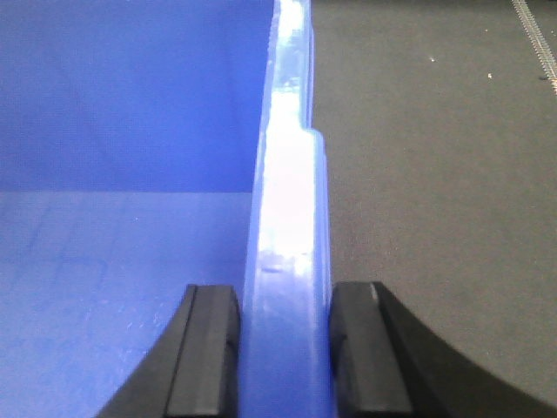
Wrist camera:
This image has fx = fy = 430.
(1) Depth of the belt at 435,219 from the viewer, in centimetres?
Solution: 56.7 cm
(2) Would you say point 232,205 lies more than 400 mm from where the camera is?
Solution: no
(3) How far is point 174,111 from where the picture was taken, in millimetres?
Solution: 277 mm
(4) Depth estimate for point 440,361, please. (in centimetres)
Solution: 7.5 cm
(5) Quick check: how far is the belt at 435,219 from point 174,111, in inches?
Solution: 16.0 in
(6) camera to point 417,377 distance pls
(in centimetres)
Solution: 7.2 cm
